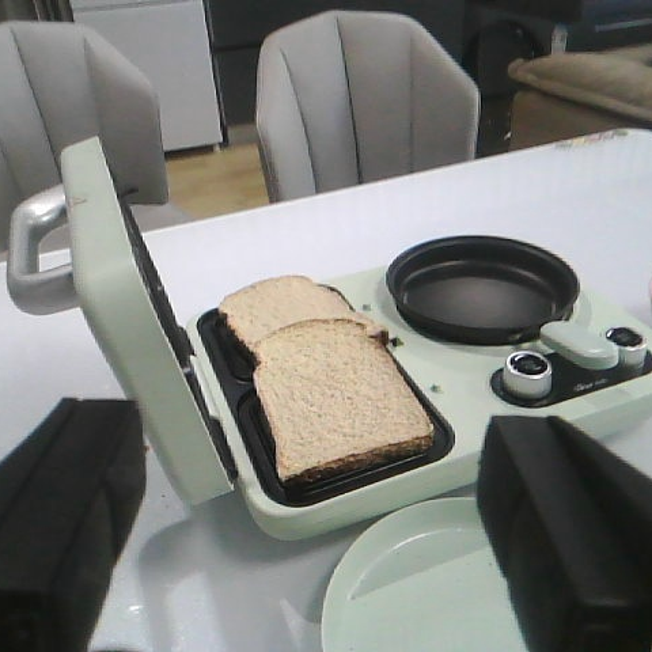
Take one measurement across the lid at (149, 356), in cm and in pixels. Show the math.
Real size ≈ 24.3 cm
Endpoints: (61, 160), (212, 496)
Size in pixels = √((212 − 61)² + (496 − 160)²) = 368 px
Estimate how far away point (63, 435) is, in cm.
9.8
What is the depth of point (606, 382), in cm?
49.3
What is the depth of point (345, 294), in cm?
62.1
